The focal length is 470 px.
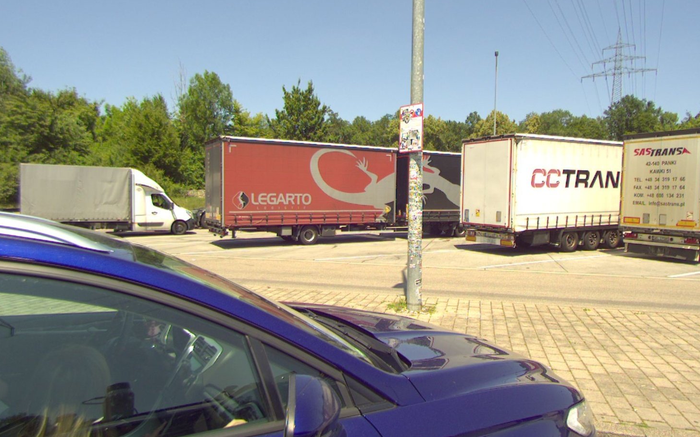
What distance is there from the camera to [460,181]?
1772 centimetres

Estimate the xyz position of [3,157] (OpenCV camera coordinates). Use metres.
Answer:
(-25.71, -4.37, 35.24)

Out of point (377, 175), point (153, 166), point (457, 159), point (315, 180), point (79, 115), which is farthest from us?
point (79, 115)

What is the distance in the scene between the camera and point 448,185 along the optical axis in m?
22.8

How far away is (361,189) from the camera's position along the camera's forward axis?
2041 cm

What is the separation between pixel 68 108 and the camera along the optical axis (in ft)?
142

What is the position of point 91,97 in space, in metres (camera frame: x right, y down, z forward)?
(-25.13, -11.30, 46.15)

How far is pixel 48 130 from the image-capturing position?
36.4 meters

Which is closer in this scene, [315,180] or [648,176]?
[648,176]

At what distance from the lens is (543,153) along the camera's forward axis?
1653cm

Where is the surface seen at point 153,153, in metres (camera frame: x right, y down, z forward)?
(-15.12, -4.81, 36.47)

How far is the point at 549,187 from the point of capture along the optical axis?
54.9 ft

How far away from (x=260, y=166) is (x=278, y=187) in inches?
40.5

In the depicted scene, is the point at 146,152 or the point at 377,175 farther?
the point at 146,152

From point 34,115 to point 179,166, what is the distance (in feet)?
35.9

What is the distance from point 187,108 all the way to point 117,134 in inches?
255

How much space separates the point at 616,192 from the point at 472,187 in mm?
4737

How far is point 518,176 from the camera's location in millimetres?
15972

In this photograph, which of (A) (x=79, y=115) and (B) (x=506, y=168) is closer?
(B) (x=506, y=168)

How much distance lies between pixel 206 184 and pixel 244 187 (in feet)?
6.60

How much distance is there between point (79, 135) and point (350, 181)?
102ft

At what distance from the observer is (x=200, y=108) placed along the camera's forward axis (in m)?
40.6

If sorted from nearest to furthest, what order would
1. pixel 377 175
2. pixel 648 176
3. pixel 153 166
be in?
pixel 648 176
pixel 377 175
pixel 153 166
